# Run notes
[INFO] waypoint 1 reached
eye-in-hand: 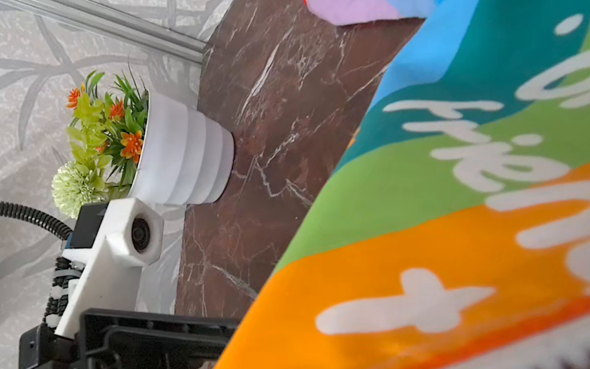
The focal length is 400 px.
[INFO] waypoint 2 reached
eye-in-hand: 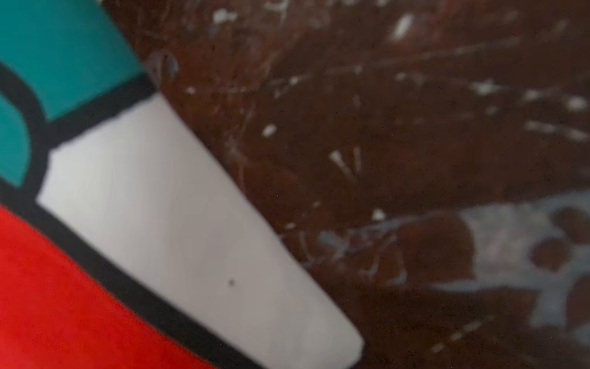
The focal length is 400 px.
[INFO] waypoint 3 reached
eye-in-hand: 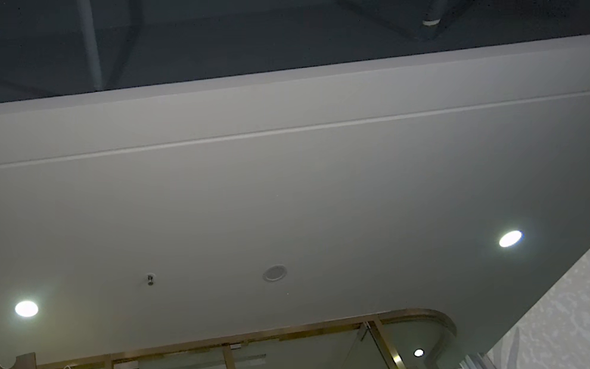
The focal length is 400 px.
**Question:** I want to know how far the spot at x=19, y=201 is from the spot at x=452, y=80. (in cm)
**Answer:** 182.5 cm

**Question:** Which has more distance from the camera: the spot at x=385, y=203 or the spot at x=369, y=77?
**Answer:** the spot at x=385, y=203

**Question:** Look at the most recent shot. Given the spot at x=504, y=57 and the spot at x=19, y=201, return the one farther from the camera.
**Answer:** the spot at x=504, y=57

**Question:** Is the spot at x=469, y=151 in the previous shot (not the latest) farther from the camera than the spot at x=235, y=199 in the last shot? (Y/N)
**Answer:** N

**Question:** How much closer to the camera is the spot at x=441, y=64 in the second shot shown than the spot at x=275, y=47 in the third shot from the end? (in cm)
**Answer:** 39.1 cm

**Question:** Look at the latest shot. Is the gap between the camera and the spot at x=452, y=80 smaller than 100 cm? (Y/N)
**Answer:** N

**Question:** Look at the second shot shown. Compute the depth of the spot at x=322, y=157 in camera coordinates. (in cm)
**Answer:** 8.1 cm

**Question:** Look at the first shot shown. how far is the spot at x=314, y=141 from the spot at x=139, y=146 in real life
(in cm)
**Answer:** 19.5 cm

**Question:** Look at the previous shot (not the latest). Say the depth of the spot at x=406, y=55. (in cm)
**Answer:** 7.7 cm

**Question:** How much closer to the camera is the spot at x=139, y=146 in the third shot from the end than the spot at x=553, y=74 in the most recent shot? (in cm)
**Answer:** 167.0 cm

